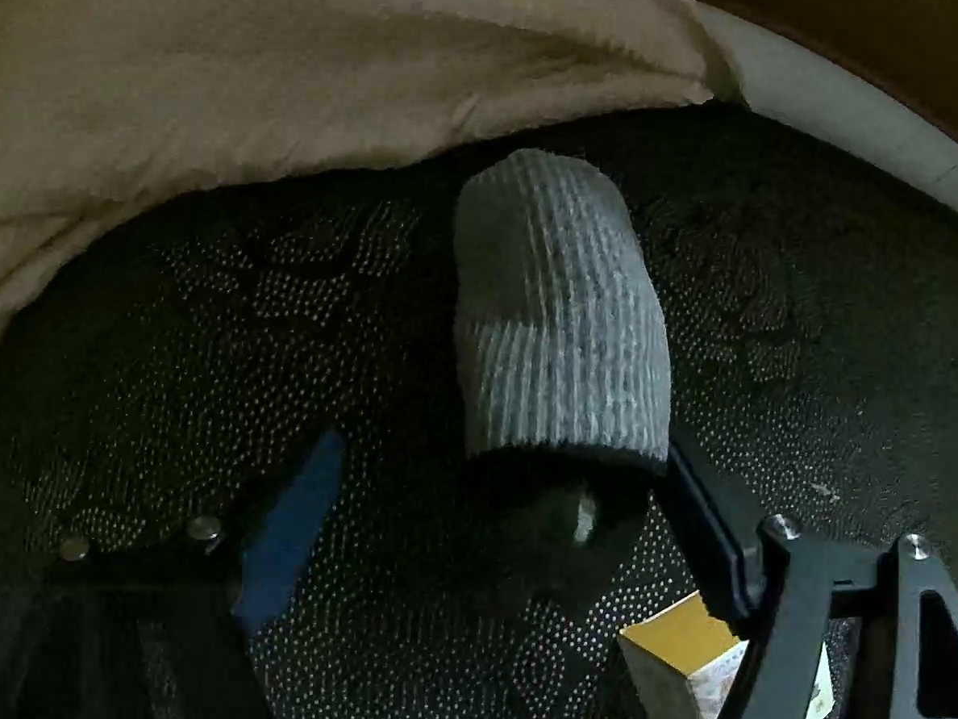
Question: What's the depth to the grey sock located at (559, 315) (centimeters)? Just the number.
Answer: 10.3

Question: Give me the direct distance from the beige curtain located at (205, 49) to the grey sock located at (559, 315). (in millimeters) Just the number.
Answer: 112

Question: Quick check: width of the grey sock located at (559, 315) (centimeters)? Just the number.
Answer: 4.8

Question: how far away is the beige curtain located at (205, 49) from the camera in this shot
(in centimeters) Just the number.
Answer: 10.3

